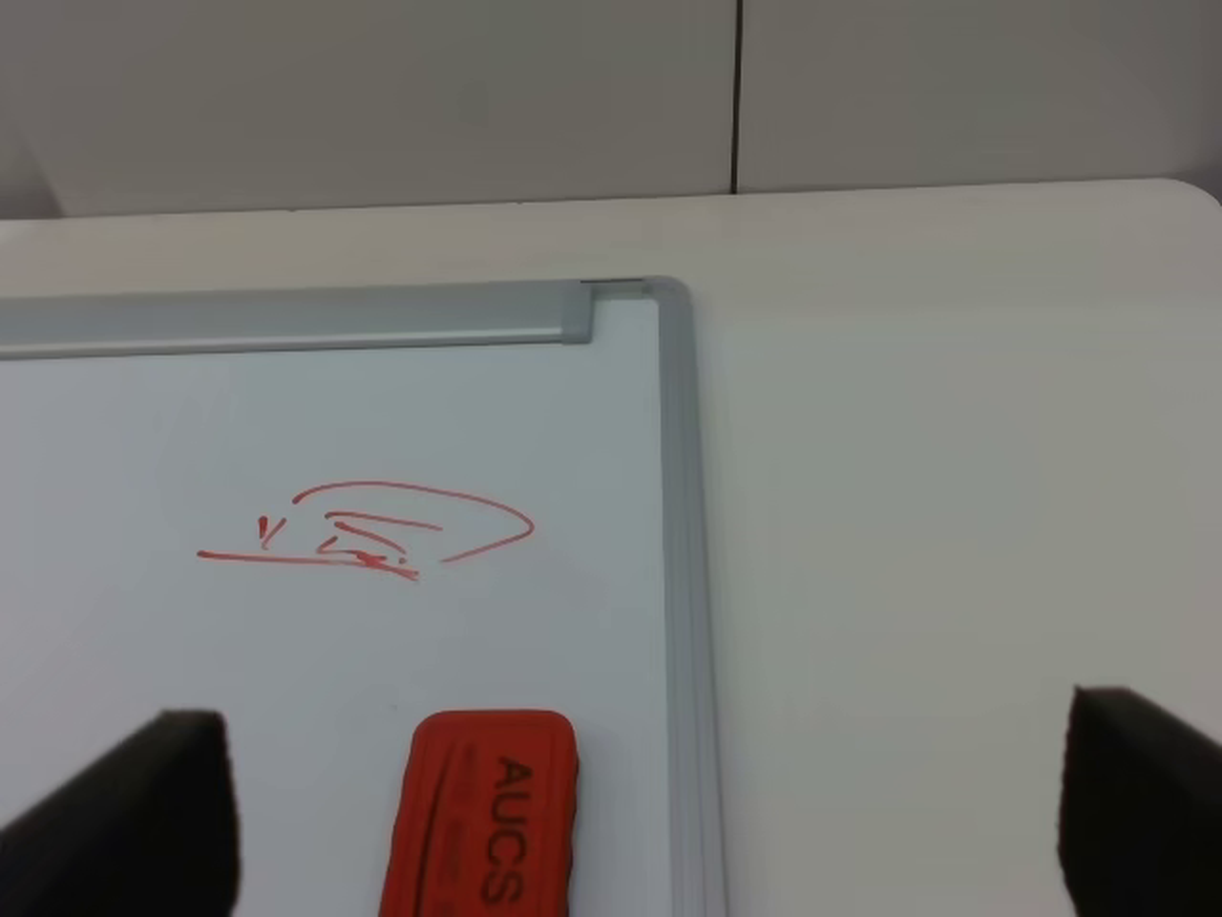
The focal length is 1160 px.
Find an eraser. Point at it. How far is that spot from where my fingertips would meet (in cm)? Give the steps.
Where the fingertips would meet: pixel (639, 750), depth ≈ 12.0 cm
Eraser: pixel (480, 824), depth ≈ 38.3 cm
Forward = object depth - fingertip depth = 38.3 - 12.0 = 26.3 cm
Right of the fingertips ≈ -4.7 cm
Down from the fingertips ≈ 8.9 cm
Total distance = sqrt(forward^2 + right^2 + down^2) = sqrt(26.3^2 + (-4.7)^2 + 8.9^2) = 28.2 cm
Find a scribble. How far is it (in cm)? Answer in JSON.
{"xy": [365, 535], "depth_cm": 48.2}
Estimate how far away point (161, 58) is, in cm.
58.0
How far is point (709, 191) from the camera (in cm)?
63.8
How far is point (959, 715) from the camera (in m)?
0.42
